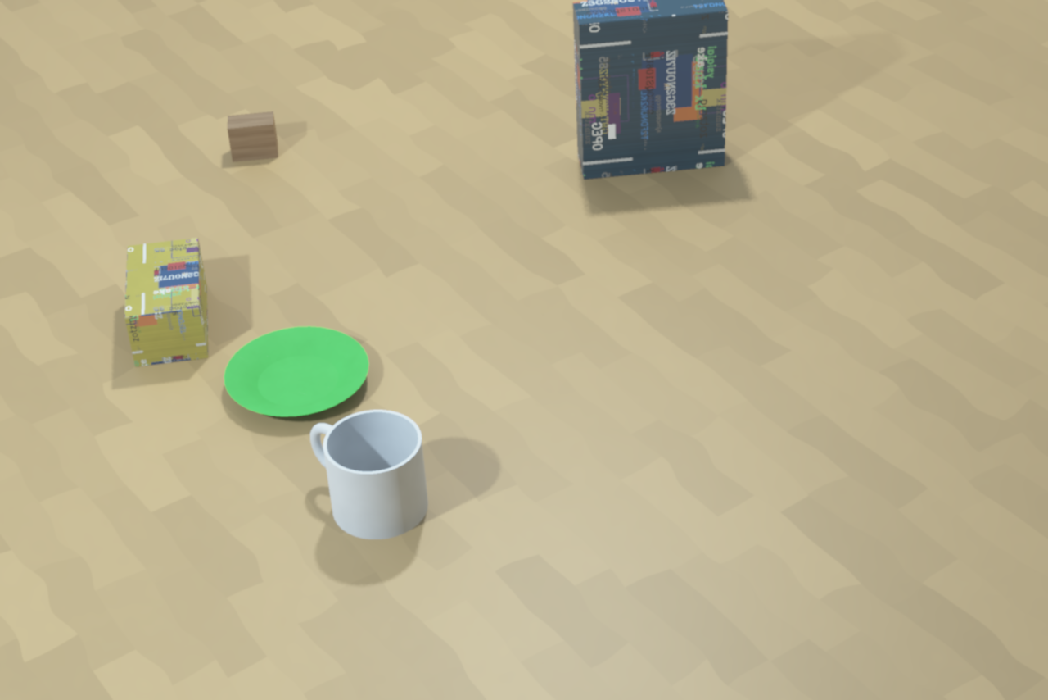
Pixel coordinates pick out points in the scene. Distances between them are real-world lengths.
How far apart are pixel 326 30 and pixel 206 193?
0.412 m

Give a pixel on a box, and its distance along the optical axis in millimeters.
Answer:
(650, 85), 2161 millimeters

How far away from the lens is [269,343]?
77.93 inches

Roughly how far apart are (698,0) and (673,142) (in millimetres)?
171

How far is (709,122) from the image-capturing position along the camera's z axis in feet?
7.214

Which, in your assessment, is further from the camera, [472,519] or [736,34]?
[736,34]

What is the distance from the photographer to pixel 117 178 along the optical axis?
2.279 metres

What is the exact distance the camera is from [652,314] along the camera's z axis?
2.013 meters

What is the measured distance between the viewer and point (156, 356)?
197.5cm

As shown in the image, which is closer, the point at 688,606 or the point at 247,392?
the point at 688,606

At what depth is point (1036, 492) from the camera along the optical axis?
176.5cm

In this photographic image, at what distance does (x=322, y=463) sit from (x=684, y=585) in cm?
37.2

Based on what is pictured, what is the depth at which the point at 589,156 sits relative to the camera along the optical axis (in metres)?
2.209

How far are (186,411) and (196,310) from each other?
0.356 ft

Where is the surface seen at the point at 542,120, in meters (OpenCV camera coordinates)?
(0.023, -0.286, 2.342)

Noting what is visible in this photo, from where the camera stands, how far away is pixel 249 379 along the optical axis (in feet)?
6.370

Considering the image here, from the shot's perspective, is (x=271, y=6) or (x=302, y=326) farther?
(x=271, y=6)

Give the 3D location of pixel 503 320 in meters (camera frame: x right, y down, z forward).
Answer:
(-0.022, -0.032, 2.017)
